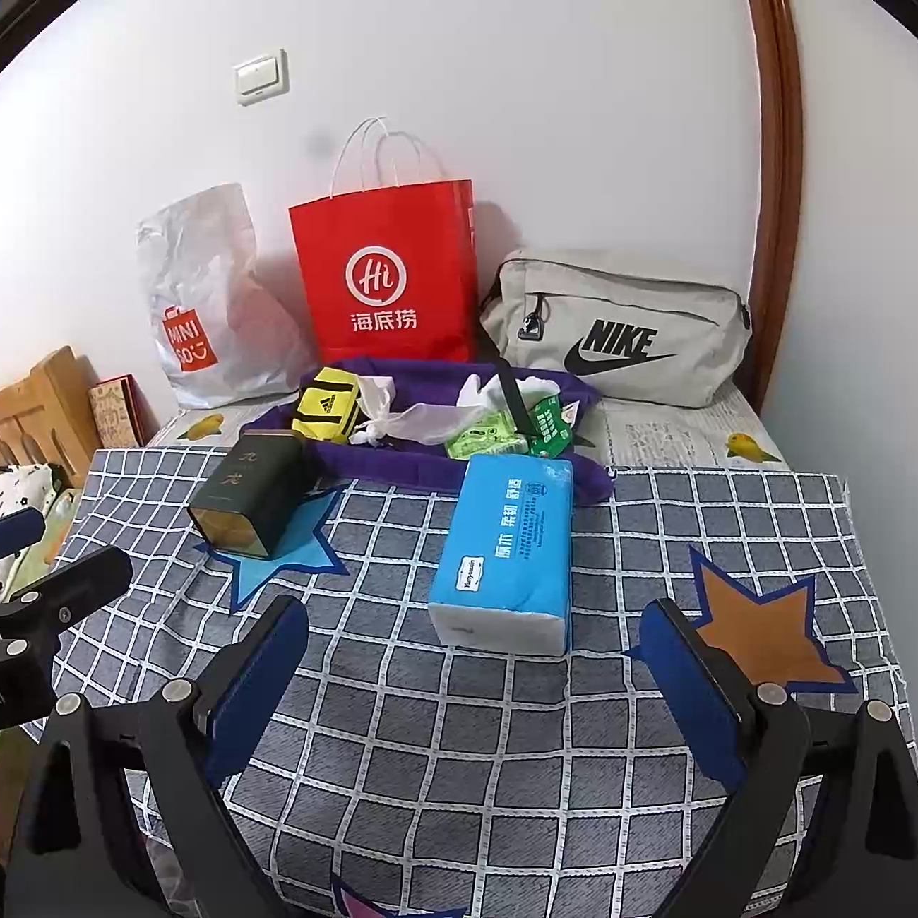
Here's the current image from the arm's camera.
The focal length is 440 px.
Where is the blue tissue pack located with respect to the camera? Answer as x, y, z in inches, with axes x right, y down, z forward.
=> (0.7, 2.5, 10.6)
